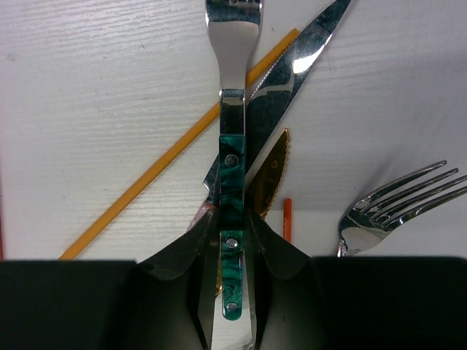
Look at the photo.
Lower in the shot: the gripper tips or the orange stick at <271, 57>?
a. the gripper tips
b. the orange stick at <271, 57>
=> a. the gripper tips
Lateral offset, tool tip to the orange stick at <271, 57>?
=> right: 0.018 metres
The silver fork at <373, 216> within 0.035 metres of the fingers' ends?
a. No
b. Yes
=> a. No
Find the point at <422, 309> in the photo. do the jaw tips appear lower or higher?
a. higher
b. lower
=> a. higher
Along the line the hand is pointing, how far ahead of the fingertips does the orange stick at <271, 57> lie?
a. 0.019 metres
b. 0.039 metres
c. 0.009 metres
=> b. 0.039 metres
